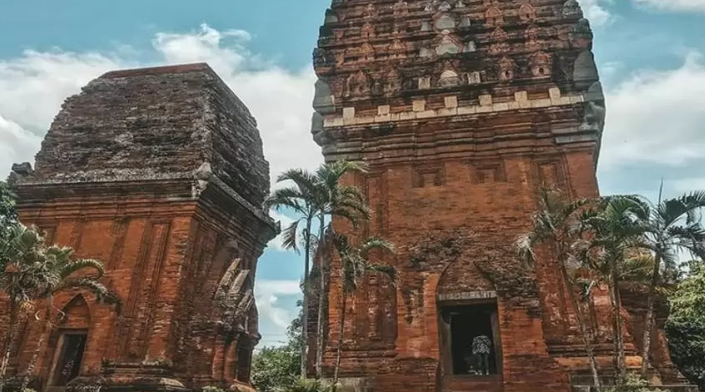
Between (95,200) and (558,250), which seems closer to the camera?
(558,250)

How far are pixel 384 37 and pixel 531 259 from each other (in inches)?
313

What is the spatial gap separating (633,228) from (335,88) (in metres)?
8.17

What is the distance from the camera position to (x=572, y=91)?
550 inches

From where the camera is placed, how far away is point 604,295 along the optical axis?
11.8 meters

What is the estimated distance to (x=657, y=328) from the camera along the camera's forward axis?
1257 cm

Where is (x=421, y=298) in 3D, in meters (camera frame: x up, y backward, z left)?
(-2.15, -12.45, -1.46)

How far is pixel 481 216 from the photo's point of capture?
1313 centimetres

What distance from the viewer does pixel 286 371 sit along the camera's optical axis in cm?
2498

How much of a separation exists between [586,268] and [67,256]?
11.1 meters

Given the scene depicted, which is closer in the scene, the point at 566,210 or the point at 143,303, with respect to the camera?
the point at 566,210

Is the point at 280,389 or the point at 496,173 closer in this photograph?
the point at 280,389

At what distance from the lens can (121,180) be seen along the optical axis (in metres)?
15.9

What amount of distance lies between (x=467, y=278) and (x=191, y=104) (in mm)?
9793

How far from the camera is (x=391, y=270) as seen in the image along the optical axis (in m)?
12.2

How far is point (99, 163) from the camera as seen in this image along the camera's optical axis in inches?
659

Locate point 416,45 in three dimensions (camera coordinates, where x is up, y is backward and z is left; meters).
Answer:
(4.06, -15.92, -1.73)

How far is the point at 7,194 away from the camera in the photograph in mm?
22868

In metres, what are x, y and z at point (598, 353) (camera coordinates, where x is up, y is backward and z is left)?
(-3.05, -11.31, -4.77)

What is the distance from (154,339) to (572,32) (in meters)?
12.7

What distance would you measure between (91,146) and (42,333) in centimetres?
535
